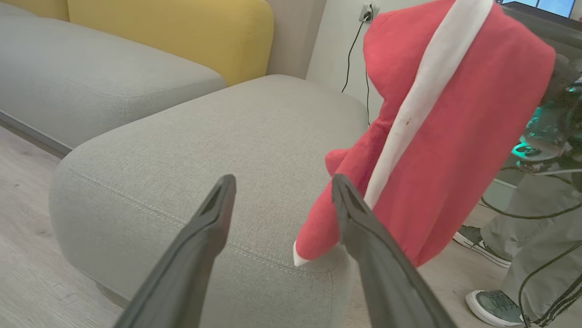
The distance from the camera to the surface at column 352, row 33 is 1317 mm.
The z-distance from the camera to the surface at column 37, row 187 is 730 mm.
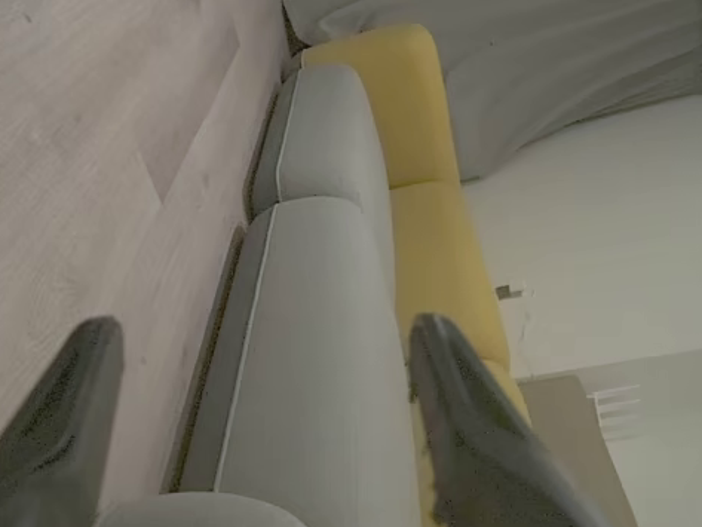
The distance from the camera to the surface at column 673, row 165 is 3480 mm.
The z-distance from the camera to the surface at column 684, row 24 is 3715 mm.
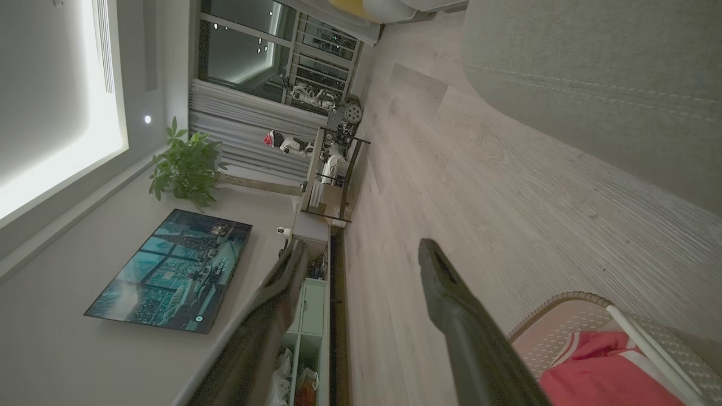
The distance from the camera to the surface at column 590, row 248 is 495 mm.
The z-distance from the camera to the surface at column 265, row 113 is 3626 mm.
